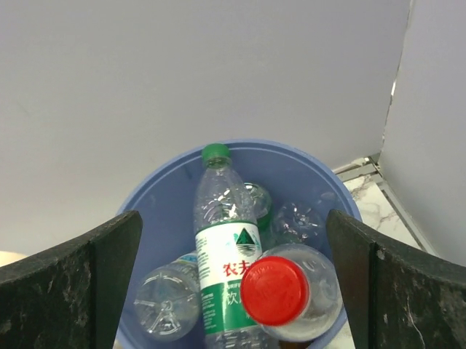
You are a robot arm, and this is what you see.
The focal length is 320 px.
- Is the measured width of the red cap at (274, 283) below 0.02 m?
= Nope
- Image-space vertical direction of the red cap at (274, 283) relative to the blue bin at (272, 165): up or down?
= down
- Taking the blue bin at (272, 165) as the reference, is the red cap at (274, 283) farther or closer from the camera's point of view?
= closer
